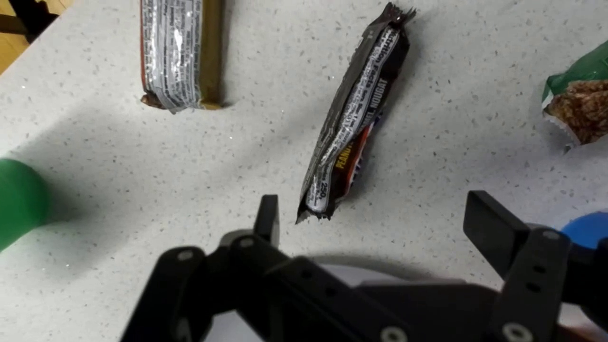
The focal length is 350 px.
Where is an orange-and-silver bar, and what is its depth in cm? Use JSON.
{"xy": [175, 52], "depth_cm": 19.8}
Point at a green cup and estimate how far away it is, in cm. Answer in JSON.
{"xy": [21, 204], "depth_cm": 24.3}
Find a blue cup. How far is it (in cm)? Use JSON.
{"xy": [589, 228], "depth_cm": 21.8}
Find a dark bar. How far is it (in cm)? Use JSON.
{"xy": [351, 119], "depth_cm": 19.8}
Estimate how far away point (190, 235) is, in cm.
26.1
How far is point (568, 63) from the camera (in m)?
0.204
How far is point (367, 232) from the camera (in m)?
0.247
